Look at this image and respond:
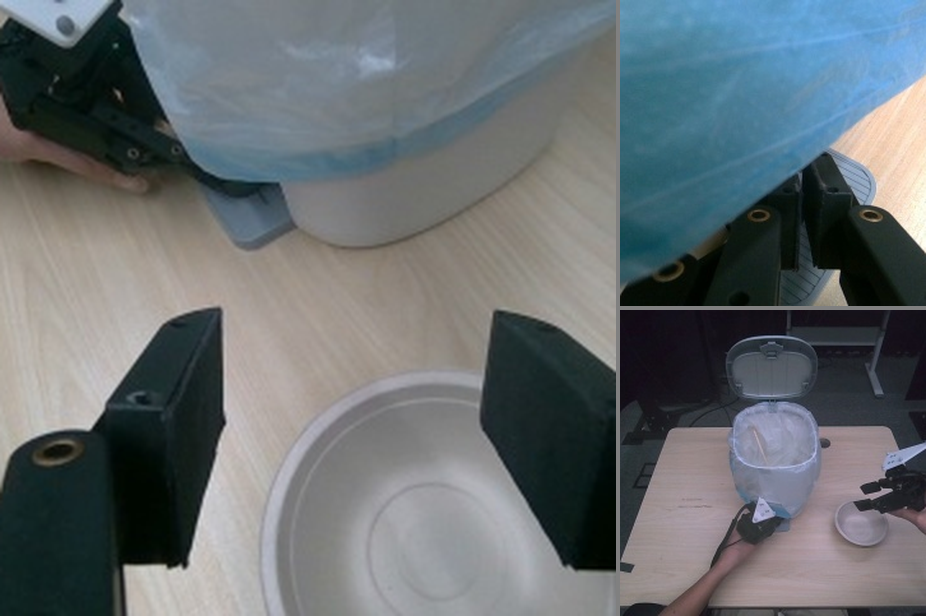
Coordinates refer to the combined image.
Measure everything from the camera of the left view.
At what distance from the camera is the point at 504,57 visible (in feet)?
0.62

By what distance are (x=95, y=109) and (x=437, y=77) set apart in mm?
174

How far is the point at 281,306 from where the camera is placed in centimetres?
29.7

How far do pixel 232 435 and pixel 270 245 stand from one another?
0.356 feet

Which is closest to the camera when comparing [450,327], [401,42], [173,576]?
[401,42]

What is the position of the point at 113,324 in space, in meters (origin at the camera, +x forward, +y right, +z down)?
(0.305, -0.106, 0.009)

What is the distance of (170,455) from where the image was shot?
7.1cm

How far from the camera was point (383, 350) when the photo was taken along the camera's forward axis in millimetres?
279

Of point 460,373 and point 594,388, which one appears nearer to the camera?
point 594,388

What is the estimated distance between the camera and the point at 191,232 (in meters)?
0.33

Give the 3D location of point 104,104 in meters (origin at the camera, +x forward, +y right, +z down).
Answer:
(0.273, -0.101, -0.101)

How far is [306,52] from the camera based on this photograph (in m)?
0.17

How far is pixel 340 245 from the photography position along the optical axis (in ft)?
1.00

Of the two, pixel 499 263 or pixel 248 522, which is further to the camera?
pixel 499 263

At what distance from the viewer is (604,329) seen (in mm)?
270

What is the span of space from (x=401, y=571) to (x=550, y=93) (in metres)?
0.23

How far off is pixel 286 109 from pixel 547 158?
19.1cm

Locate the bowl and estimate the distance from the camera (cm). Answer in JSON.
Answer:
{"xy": [412, 514], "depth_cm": 24.3}
